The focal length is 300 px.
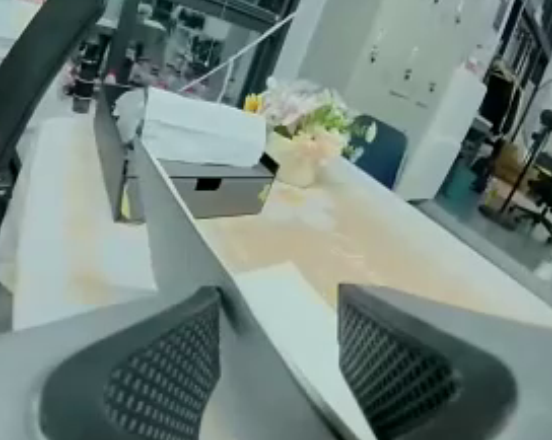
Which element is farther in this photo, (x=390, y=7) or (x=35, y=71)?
(x=390, y=7)

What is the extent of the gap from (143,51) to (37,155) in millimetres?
1565

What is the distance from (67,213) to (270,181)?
0.25m

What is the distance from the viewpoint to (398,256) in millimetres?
478

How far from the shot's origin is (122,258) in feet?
0.94

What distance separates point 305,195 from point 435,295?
26.7 cm

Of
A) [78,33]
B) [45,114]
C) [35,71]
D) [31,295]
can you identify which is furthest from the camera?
[45,114]

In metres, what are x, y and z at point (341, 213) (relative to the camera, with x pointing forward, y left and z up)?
(0.539, -0.115, 0.008)

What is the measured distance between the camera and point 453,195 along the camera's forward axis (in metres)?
2.69

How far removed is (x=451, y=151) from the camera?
214.2cm

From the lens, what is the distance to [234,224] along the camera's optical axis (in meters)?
0.41

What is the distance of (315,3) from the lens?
1.46 metres

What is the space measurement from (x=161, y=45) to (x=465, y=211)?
2.79 metres

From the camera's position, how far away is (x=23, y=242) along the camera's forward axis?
0.805ft

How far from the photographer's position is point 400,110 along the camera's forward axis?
161.3 cm

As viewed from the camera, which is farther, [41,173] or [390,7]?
[390,7]

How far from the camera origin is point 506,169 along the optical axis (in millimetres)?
4230

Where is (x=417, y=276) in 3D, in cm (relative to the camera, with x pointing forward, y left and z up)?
(44.4, -20.7, -9.1)

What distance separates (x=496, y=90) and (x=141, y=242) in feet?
12.59

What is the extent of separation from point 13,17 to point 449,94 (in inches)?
91.63

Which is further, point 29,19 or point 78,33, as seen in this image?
point 29,19

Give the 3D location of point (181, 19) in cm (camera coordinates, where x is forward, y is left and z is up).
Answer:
(148.1, 56.9, 113.7)

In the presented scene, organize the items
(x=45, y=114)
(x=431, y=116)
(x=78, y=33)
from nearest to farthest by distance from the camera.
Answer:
(x=78, y=33), (x=45, y=114), (x=431, y=116)
